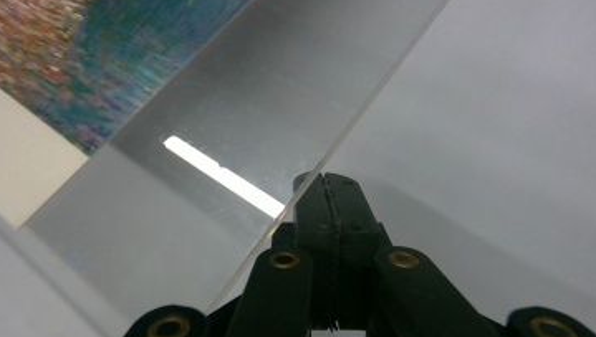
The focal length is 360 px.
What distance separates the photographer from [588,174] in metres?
0.118

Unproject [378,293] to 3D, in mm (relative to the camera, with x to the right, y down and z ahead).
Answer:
(16, 24, 70)

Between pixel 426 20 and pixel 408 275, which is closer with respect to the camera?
pixel 408 275

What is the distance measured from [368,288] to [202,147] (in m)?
0.096

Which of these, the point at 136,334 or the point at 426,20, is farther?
the point at 426,20

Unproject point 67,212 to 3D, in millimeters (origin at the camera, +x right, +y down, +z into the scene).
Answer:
(-97, 18, 147)

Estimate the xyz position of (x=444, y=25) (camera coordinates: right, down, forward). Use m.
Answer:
(0.058, -0.057, 0.145)

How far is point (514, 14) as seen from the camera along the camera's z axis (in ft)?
0.463

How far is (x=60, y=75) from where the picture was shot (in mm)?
174

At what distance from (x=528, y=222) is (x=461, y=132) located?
0.037 meters

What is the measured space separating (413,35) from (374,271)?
11.0 cm

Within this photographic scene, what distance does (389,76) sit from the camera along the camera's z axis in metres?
0.142

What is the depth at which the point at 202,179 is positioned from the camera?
14.3 cm

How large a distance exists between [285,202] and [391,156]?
0.043 m

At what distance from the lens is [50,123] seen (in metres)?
0.165

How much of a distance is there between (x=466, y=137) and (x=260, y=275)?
97 millimetres

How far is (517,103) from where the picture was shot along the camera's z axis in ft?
0.426

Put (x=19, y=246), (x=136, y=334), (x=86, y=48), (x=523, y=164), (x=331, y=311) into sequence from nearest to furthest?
1. (x=136, y=334)
2. (x=331, y=311)
3. (x=523, y=164)
4. (x=19, y=246)
5. (x=86, y=48)

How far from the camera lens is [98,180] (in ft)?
0.492

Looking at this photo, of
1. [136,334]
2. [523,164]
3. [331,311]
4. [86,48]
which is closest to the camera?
[136,334]

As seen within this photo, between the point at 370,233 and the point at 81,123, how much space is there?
14.7 cm

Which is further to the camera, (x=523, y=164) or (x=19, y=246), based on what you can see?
(x=19, y=246)

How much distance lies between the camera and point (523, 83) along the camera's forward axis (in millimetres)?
132
